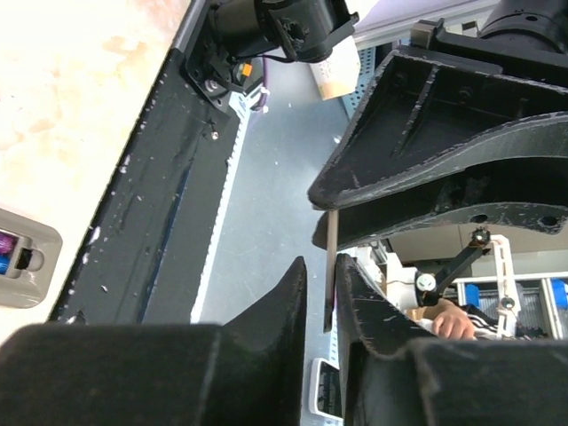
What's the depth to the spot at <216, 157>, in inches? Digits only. 16.7
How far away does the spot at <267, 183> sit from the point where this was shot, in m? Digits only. 0.517
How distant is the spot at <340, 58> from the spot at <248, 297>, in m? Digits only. 0.470
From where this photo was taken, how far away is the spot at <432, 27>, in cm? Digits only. 16.5
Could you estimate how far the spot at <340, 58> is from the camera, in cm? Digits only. 68.6
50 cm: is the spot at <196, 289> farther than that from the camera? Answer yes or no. no
